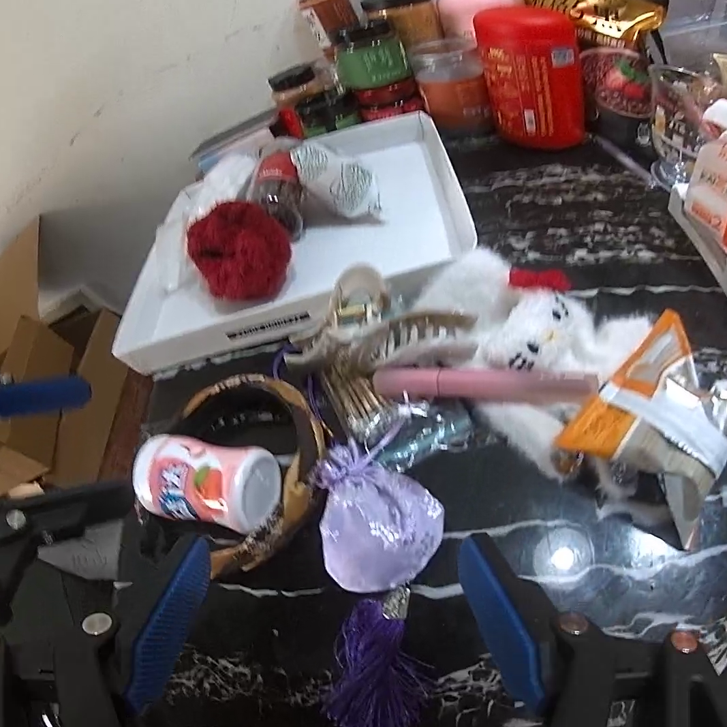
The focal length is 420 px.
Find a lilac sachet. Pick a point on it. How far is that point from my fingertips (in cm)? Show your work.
Where the fingertips would meet: pixel (337, 541), depth ≈ 12.9 cm
Lilac sachet: pixel (378, 527), depth ≈ 19.6 cm
Ahead = object depth − fingertip depth = 19.6 − 12.9 = 6.7 cm
Right of the fingertips ≈ 2.0 cm
Down from the fingertips ≈ 1.2 cm
Straight-line distance = √(ahead² + right² + down²) = √(6.7² + 2.0² + 1.2²) = 7.1 cm
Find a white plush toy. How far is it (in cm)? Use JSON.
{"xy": [535, 330], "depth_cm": 20.9}
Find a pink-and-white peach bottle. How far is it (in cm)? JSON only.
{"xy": [201, 480], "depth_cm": 22.7}
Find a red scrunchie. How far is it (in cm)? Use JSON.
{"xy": [240, 247], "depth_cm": 30.2}
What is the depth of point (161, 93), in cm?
42.2
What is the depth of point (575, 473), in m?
0.20
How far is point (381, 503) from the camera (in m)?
0.20
